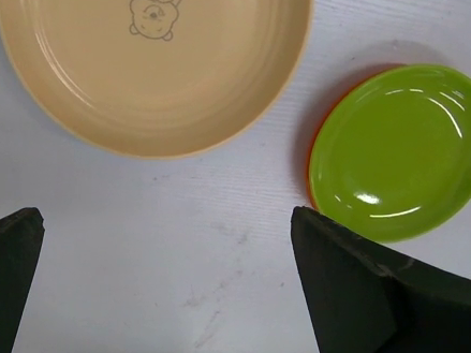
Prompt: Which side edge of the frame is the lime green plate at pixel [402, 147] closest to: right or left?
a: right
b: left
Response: a

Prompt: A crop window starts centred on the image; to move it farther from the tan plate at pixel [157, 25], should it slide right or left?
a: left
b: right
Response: b

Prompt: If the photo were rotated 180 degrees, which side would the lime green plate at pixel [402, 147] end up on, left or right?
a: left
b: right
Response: a

